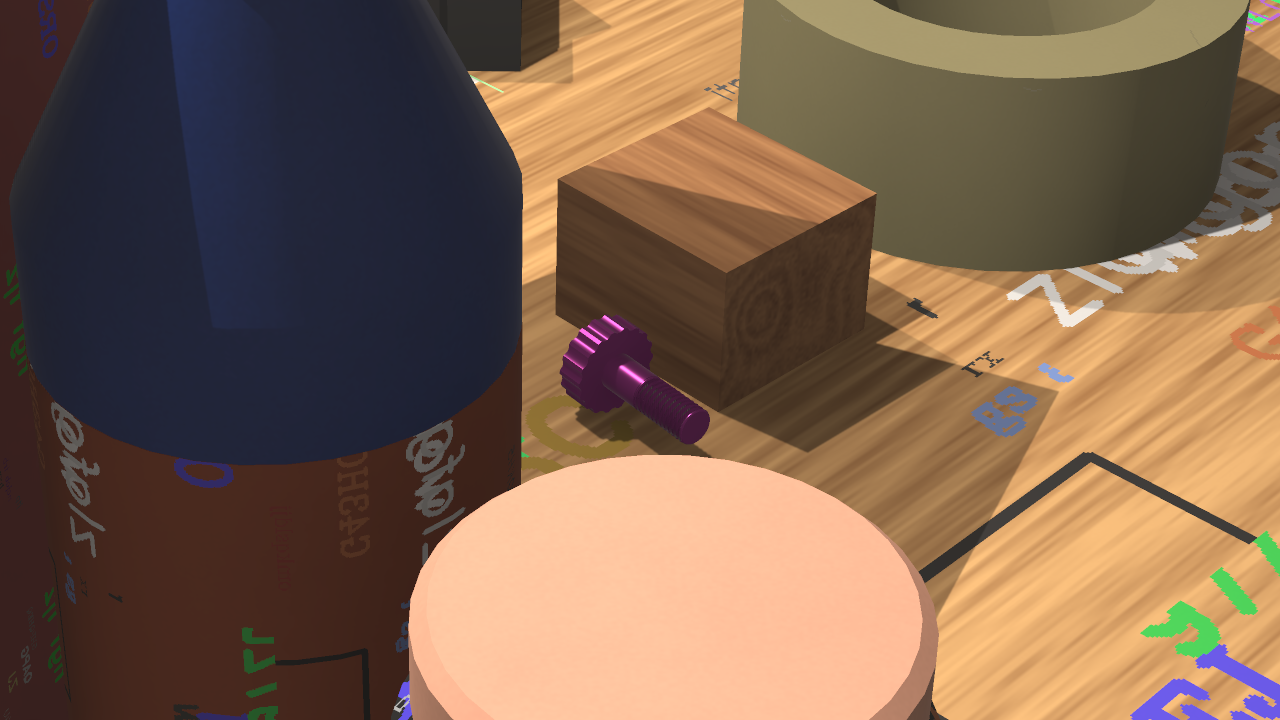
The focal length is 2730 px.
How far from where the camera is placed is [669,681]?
29.4 centimetres

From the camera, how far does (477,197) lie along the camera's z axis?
33.5 centimetres

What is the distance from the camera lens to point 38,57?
0.377m

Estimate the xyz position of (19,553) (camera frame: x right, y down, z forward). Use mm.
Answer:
(-92, 29, 407)

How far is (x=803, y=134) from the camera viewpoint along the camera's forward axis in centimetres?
60.3

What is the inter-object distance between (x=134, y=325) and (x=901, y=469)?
24.2 cm

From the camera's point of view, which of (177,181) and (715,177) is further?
(715,177)

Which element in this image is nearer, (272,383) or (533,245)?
(272,383)

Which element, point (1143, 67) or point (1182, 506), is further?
point (1143, 67)

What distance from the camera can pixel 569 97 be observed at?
0.655 meters

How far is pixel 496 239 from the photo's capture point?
33.7cm

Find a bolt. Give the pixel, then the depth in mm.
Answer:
(627, 376), 538 mm

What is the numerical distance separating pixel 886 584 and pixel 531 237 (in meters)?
0.303

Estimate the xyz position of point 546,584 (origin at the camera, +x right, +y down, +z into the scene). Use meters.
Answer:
(-0.011, 0.025, 0.307)

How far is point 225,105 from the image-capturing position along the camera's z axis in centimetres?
31.7

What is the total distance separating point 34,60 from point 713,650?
0.140m

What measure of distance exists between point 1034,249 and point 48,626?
257 millimetres

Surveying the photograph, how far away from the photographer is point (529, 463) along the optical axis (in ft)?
1.756
